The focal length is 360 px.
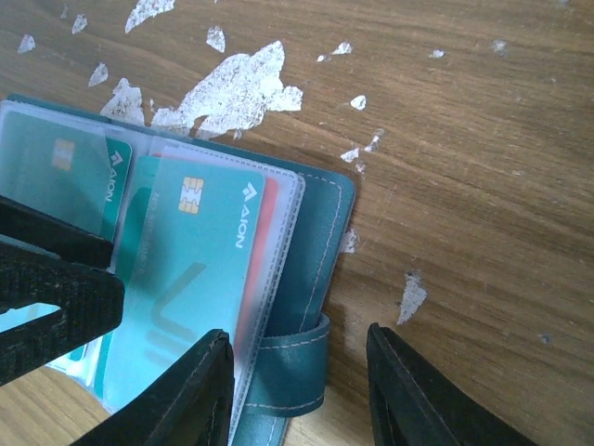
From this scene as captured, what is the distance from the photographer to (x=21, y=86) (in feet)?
0.54

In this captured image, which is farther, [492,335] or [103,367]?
[103,367]

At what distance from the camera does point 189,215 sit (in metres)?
0.11

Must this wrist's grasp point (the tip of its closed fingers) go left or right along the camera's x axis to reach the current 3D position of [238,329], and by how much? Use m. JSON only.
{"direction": "left", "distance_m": 0.018}

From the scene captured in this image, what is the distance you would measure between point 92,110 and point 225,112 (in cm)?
6.5

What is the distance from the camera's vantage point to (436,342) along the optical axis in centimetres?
9.8

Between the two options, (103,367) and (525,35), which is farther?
(103,367)

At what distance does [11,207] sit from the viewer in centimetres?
11.3

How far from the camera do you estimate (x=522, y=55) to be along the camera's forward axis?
0.305 ft

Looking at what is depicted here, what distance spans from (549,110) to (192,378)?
0.10m

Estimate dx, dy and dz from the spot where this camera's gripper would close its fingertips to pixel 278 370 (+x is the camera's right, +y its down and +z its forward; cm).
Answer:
(-0.6, 0.6, 0.2)

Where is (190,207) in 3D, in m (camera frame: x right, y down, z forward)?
(-0.033, -0.005, 0.112)

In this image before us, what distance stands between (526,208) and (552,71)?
35mm

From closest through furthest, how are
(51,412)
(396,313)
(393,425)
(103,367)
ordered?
(393,425) → (396,313) → (103,367) → (51,412)

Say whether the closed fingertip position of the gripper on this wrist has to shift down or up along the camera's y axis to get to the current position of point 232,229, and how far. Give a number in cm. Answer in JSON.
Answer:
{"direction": "up", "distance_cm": 3.1}

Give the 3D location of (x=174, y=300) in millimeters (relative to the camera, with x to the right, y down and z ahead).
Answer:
(-38, 24, 112)

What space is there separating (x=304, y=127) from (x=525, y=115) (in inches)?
2.38

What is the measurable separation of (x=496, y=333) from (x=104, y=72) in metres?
0.17

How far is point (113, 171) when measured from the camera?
0.417 feet

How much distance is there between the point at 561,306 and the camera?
0.09m

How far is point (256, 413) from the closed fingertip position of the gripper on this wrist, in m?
0.02

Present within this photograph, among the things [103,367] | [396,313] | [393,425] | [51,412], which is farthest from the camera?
[51,412]

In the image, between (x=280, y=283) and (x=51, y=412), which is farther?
(x=51, y=412)

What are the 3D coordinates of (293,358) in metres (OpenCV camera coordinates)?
(-0.001, 0.035, 0.096)

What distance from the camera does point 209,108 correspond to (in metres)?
0.13

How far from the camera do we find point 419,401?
0.206 feet
